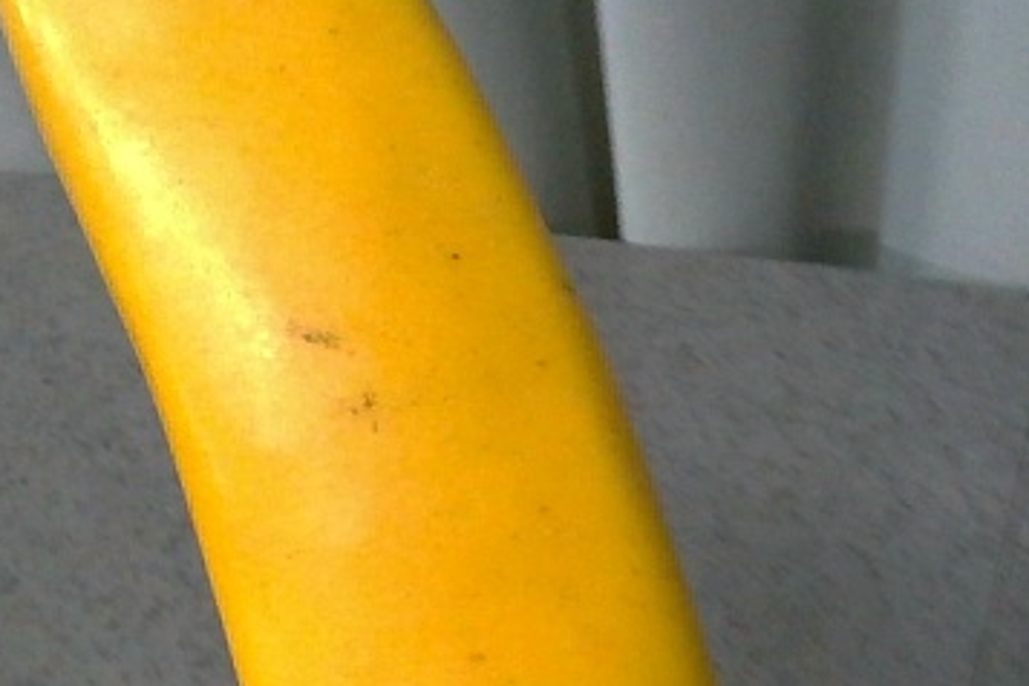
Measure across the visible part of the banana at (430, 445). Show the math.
Actual size ≈ 3.1 cm
Endpoints: (190, 509), (617, 397)
Apparent size = √((617 - 190)² + (509 - 397)²) = 441 px
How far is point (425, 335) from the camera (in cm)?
7.7
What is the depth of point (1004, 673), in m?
0.267
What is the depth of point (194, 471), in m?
0.082
